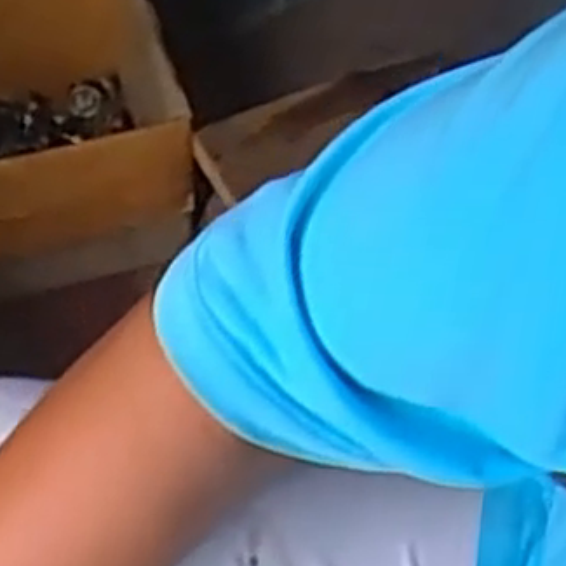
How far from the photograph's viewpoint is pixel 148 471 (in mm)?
415

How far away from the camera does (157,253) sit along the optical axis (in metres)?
1.119

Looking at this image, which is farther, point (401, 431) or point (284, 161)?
point (284, 161)

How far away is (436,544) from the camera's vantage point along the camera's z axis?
522mm

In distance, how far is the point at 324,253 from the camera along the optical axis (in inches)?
15.07

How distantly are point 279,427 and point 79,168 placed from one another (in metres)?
0.607

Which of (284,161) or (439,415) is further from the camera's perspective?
(284,161)

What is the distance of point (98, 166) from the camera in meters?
0.988

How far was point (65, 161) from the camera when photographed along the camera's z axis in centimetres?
97.6

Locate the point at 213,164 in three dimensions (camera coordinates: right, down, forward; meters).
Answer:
(-0.052, -0.089, 0.925)

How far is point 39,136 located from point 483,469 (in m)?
0.907

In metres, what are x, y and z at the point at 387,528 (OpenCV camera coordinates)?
(0.044, 0.101, 0.521)

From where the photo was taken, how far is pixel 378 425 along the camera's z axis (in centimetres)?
40.7

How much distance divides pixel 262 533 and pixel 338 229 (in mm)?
183

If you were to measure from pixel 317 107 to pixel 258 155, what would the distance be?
0.207 feet

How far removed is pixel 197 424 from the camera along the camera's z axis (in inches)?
16.16

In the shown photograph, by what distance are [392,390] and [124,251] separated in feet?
2.371

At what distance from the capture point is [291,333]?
398 mm

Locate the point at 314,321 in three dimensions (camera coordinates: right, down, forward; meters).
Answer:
(0.010, 0.012, 0.396)

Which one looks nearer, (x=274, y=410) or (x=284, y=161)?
(x=274, y=410)

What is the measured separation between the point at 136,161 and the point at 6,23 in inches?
10.17
